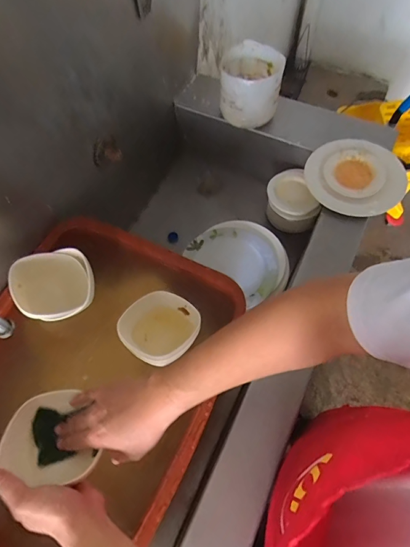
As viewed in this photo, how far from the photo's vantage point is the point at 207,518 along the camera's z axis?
2.143 ft

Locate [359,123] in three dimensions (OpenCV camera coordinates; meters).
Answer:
(0.424, -0.410, 0.979)

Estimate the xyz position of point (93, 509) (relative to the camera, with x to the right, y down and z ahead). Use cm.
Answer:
(-13.4, 28.4, 43.0)

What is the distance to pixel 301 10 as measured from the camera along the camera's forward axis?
6.338ft

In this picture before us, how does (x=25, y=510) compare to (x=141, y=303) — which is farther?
(x=141, y=303)

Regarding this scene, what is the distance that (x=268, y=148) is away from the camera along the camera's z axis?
102.3 centimetres

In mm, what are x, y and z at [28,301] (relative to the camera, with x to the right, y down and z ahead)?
(-339, 54, 686)

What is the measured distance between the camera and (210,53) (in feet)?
3.913

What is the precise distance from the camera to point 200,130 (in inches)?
42.03

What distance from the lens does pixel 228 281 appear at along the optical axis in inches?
27.69

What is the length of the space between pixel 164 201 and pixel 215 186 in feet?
0.607

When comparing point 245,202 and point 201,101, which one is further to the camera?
point 245,202

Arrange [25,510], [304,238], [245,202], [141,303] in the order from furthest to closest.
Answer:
1. [245,202]
2. [304,238]
3. [141,303]
4. [25,510]

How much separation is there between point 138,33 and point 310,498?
35.01 inches

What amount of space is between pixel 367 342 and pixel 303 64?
228.7cm

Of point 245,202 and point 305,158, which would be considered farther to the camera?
point 245,202

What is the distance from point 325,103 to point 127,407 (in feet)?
8.226

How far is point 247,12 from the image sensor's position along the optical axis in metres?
1.209

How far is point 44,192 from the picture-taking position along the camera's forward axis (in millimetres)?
719

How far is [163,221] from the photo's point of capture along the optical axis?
107.5 centimetres

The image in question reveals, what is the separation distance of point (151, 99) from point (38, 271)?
22.83 inches

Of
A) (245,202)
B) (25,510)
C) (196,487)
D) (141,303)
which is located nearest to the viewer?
(25,510)

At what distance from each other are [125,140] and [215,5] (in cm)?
54.3
